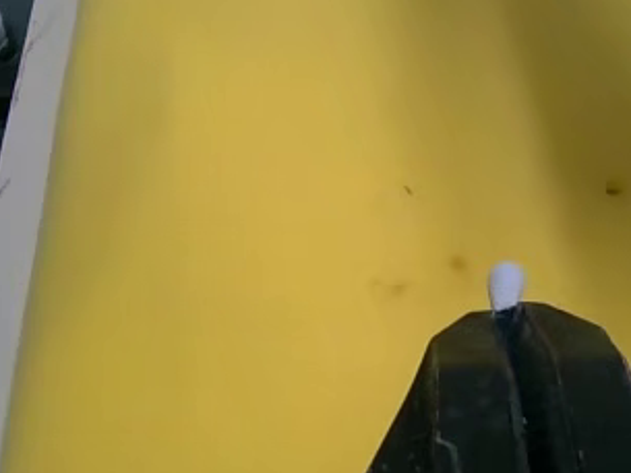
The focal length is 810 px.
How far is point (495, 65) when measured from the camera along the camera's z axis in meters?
0.20

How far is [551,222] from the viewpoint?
0.590 feet

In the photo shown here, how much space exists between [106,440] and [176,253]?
0.04 meters

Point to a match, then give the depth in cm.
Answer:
[503,286], 10.9 cm

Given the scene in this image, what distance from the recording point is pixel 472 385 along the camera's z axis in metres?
0.07

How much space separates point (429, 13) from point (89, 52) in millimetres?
83

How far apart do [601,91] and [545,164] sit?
28 millimetres

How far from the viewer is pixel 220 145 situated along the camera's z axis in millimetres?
186

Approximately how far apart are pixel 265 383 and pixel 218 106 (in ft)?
0.22

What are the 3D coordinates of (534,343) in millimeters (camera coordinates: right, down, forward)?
(22, 11, 81)

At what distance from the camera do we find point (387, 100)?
7.63 inches

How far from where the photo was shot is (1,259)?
0.17 metres

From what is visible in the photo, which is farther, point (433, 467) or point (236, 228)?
point (236, 228)

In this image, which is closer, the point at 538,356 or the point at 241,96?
the point at 538,356

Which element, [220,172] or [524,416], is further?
[220,172]

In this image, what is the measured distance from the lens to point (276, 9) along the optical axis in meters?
0.21

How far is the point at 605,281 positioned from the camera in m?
0.17

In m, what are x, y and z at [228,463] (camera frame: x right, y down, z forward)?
(-0.016, 0.043, 0.154)
